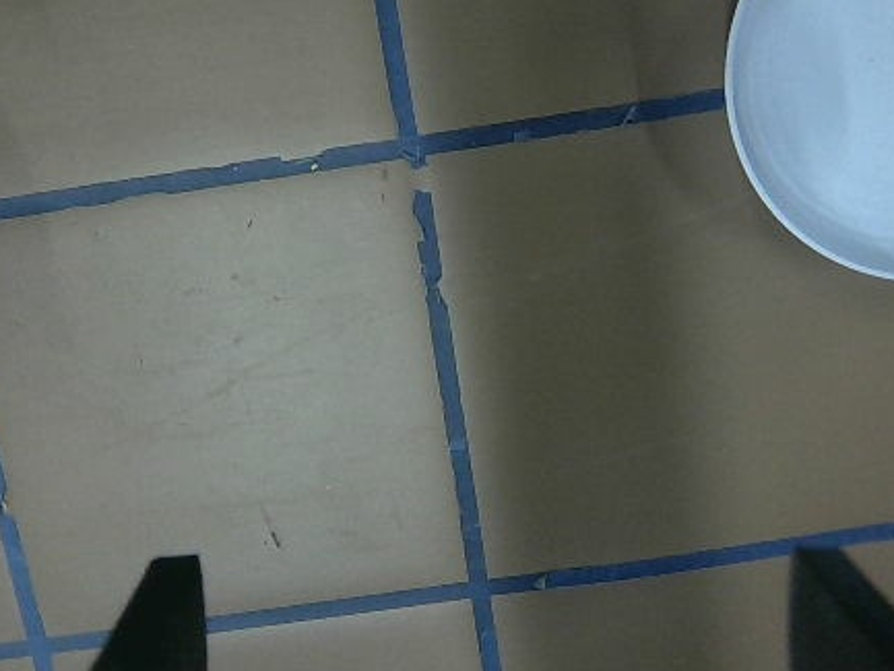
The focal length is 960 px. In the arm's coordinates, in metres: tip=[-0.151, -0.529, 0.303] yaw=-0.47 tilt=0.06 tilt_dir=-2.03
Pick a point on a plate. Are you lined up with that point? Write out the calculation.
Plate: at (851, 52)
Going straight down, the gripper lands at: (443, 236)
Error right in the picture ≈ 0.192 m
Error up in the picture ≈ 0.085 m
Picture right, in the arm's axes = (cos(yaw), sin(yaw)) = (cos(-0.47), sin(-0.47)) = (0.892, -0.453)
Picture up, in the arm's axes = (-sin(yaw), cos(yaw)) = (0.453, 0.892)
Move = error right × picture right + error up × picture up = 0.192 × (0.892, -0.453) + 0.085 × (0.453, 0.892) = (0.210, -0.011) m
Goal = tip + move = (-0.151, -0.529) + (0.210, -0.011) = (0.059, -0.540) m
Distance to move = √(0.210² + (-0.011)²) = 0.210 m
Lined up (within 0.02 m)? 0.210 ≥ 0.02, so no
